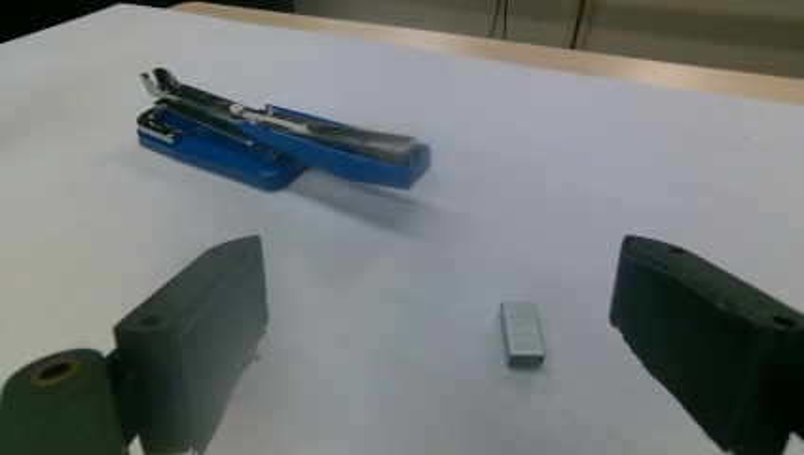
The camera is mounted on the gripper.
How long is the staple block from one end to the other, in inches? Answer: 1.0 in.
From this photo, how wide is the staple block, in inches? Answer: 0.5 in.
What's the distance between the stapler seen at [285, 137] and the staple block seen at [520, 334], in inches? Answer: 6.1 in.
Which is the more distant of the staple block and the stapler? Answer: The stapler.
